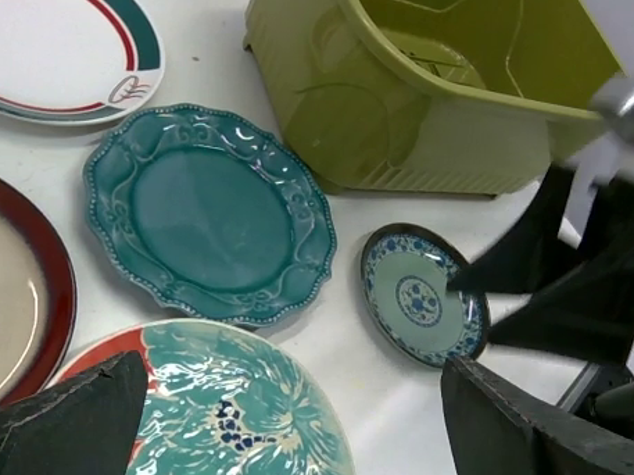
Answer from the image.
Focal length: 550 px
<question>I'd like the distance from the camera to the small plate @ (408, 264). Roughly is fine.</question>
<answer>0.53 metres.</answer>
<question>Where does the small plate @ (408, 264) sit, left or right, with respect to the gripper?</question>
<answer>Right.</answer>
